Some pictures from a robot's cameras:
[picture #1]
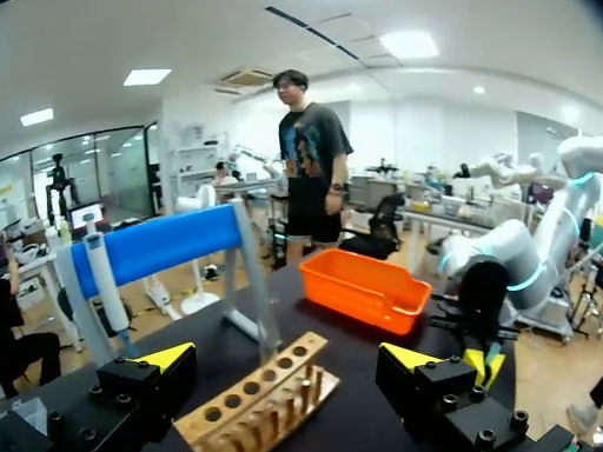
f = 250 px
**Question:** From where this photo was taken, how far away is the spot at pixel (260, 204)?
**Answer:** Approximately 4.40 metres.

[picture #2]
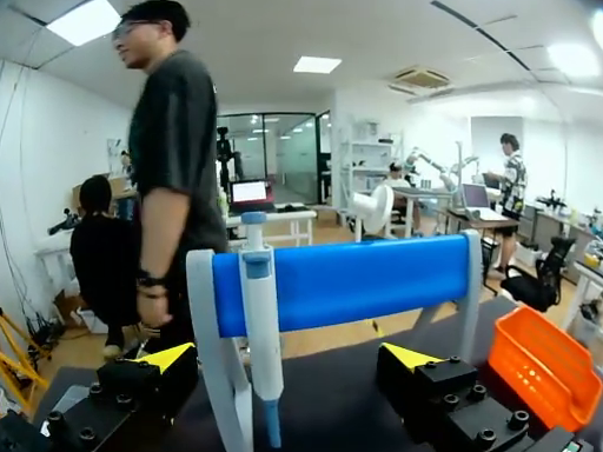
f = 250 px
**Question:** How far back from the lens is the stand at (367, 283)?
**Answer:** Somewhere near 0.21 metres.

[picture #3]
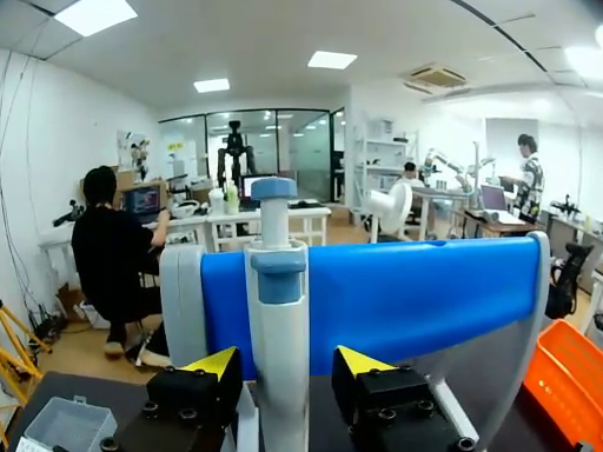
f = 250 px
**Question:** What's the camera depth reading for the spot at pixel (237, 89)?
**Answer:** About 4.34 metres.

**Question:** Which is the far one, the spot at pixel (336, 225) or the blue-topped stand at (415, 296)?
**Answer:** The more distant is the spot at pixel (336, 225).

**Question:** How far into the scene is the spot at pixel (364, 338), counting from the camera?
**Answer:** About 0.12 metres from the camera.

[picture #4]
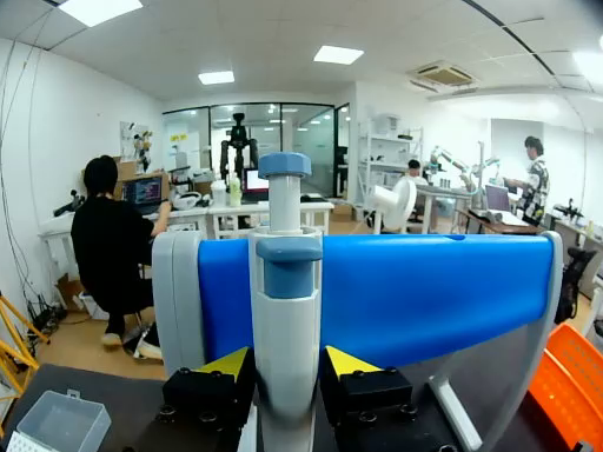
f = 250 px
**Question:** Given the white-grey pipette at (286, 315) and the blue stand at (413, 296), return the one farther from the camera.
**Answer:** The blue stand is further.

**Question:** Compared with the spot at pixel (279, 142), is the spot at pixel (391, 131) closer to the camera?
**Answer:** yes

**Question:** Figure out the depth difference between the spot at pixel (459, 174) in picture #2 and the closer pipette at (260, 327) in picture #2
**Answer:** Looks like 2.37 metres.

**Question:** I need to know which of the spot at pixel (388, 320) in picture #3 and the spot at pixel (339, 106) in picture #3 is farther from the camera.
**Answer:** the spot at pixel (339, 106) in picture #3

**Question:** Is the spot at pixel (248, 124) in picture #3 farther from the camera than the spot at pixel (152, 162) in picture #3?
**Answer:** yes

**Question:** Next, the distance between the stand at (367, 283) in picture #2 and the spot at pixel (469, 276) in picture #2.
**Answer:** About 0.13 metres, straight-line.

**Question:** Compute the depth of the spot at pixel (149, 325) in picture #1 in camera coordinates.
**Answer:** It's 1.55 metres away.

